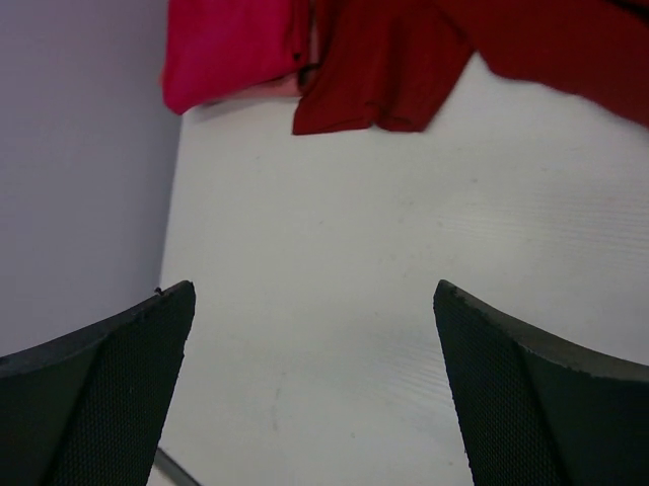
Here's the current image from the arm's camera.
Operator: What's the distance to the point at pixel (233, 46) from the camera position, in centimeters?
Robot: 40.6 centimetres
Operator: Between the point at pixel (385, 61) and the spot at pixel (9, 168), which is at greater depth?
Robot: the spot at pixel (9, 168)
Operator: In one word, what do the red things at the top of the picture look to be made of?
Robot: Fabric
Operator: distance from the point at pixel (385, 61) to the point at pixel (233, 46), in centimeters?
Robot: 17.6 centimetres
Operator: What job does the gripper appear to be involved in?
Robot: It appears to be handling or folding red cloth on a pale surface.
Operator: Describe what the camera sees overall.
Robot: A pale, mostly bare flat surface fills the middle of the view, with red items lying along its far side. A brighter pinkish-red bundle sits at the upper left, next to darker red material spreading to the right. Two dark gripper fingers reach in from the bottom corners, and a greyish area lies to the left of the surface.
